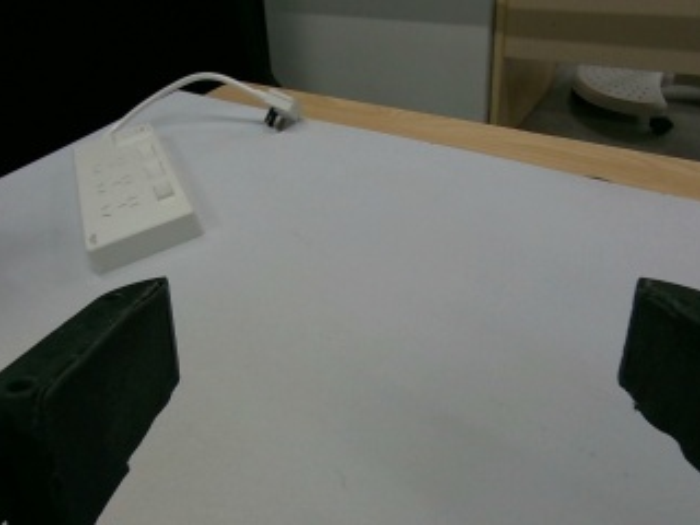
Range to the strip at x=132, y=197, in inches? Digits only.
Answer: 16.1
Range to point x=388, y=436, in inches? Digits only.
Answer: 9.5
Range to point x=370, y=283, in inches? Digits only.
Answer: 12.9
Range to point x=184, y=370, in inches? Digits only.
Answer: 11.4
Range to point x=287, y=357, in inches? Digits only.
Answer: 11.3
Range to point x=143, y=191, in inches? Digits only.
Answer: 16.3
